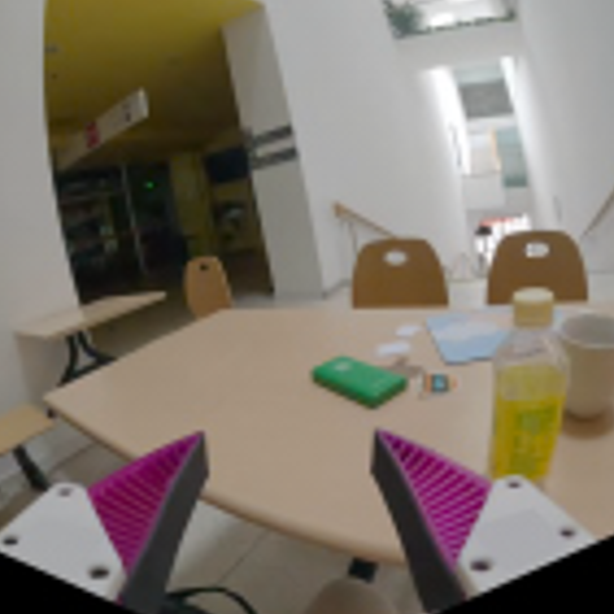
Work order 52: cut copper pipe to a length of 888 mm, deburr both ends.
Seen from the camera, which is farther off, the spot at pixel 237,398 or the white bowl-like container at pixel 594,367? The spot at pixel 237,398
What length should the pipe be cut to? 888 mm
Which is further off, the yellow bottle at pixel 533,394 or the green box at pixel 363,376? The green box
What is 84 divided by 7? 84 divided by 7 is 12.
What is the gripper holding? Nothing
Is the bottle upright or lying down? The bottle is standing upright.
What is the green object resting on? The wooden table
